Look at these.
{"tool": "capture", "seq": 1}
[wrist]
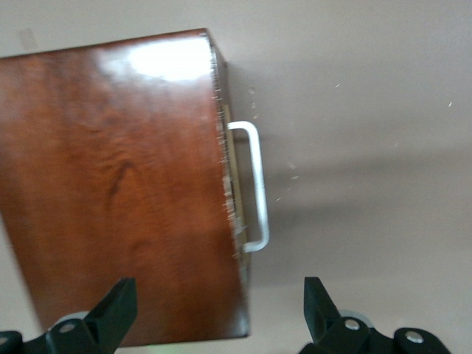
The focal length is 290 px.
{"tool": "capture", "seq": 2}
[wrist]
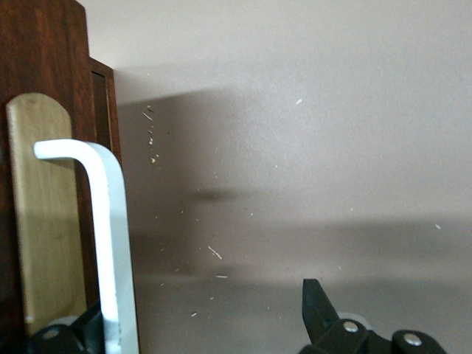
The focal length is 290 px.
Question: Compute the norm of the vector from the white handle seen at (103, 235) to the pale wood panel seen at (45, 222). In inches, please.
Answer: 1.7 in

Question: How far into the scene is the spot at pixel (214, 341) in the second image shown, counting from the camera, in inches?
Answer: 10.4 in

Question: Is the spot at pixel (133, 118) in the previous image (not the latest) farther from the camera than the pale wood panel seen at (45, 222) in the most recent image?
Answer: yes

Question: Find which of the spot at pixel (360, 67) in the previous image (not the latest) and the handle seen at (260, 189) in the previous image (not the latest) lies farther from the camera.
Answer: the spot at pixel (360, 67) in the previous image (not the latest)

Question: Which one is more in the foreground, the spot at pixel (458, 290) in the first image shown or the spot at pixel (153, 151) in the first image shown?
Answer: the spot at pixel (153, 151) in the first image shown

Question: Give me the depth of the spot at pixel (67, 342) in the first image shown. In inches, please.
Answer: 3.9 in

